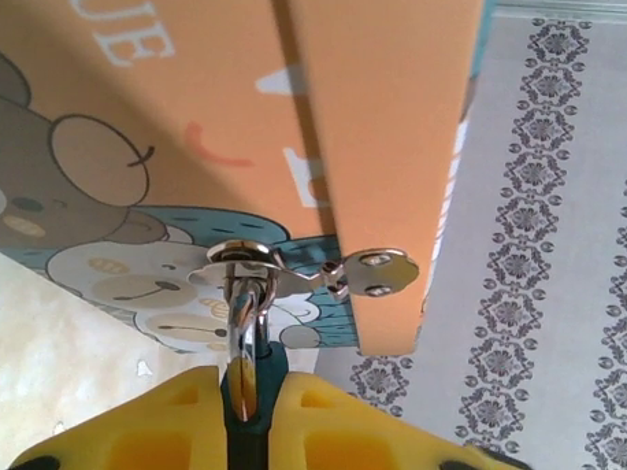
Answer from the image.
The lateral move that lines the hand up with the LOVE box at (390, 78) is 1.3 cm to the right.
The lateral move that lines the hand up with the shackle at (242, 322) is 0.1 cm to the left.
In the gripper frame, the vertical correction needed to align with the LOVE box at (390, 78) is 6.0 cm up.
Aligning the fingers with the shackle at (242, 322), as seen in the wrist camera, takes a vertical move of 1.9 cm up.
